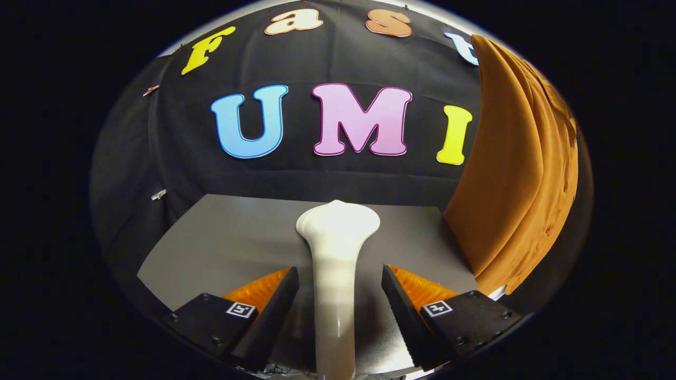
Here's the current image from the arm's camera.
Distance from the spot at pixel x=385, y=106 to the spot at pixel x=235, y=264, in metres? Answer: 0.674 m.
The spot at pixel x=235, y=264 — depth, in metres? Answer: 0.197 m.
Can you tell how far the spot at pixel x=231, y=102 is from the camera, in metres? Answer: 0.474 m.
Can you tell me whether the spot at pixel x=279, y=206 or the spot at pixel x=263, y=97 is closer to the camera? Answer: The spot at pixel x=279, y=206.
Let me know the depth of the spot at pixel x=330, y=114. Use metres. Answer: 0.556 m.
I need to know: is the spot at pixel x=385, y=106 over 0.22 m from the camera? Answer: Yes.
